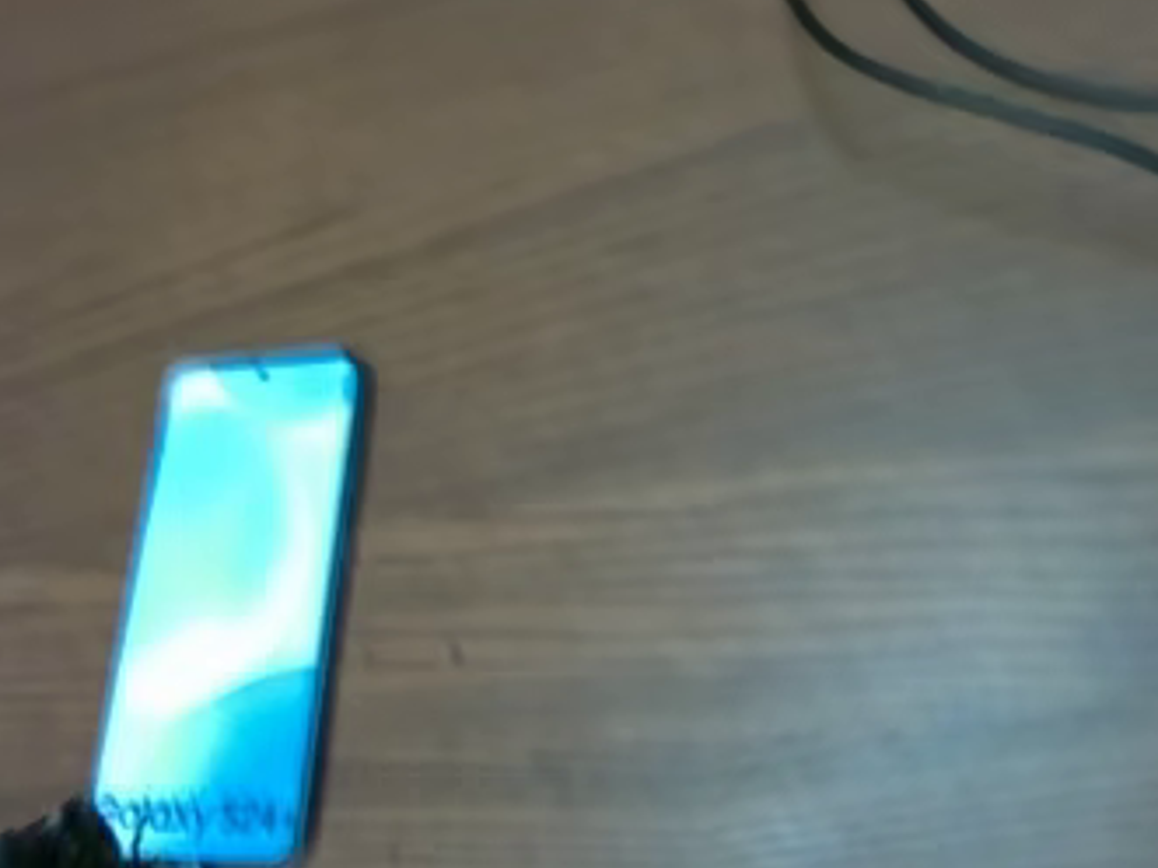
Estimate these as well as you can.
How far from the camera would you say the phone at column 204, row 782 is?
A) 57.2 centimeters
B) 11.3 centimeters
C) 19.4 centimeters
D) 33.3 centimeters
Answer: D
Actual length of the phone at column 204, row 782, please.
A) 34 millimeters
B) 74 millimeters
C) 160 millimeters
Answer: C
